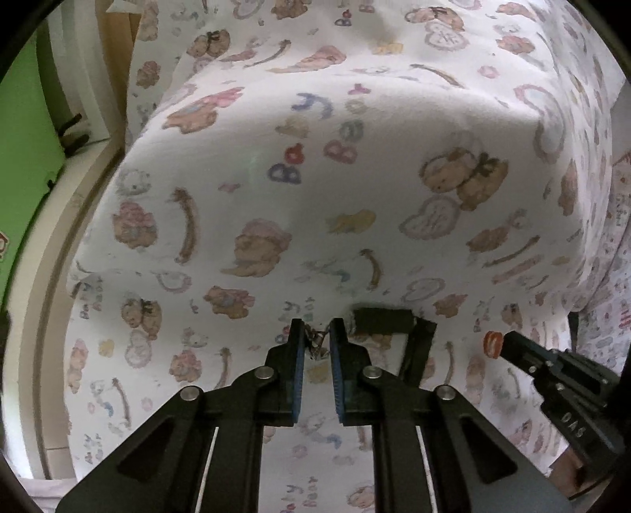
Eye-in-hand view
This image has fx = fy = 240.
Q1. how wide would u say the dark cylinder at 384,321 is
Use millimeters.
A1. about 19 mm

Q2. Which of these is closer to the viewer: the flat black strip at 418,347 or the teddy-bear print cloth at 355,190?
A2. the teddy-bear print cloth

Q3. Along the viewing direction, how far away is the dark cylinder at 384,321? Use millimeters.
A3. about 160 mm

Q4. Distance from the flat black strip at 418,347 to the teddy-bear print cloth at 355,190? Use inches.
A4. about 5.3 in

